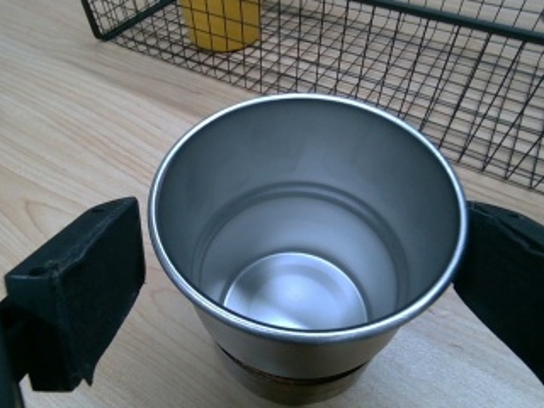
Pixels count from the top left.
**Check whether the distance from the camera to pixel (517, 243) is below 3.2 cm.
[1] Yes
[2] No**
[2] No

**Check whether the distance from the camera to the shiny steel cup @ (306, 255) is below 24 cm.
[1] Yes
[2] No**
[1] Yes

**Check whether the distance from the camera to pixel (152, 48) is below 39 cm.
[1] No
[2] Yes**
[2] Yes

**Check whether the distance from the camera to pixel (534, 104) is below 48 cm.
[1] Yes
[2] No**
[1] Yes

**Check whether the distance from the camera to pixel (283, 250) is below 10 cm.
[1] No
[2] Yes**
[1] No

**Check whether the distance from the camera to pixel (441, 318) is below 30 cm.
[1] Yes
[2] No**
[1] Yes

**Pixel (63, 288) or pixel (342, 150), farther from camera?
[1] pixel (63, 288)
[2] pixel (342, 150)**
[2] pixel (342, 150)

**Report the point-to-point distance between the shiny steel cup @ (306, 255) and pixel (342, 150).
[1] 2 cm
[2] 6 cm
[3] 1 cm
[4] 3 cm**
[2] 6 cm

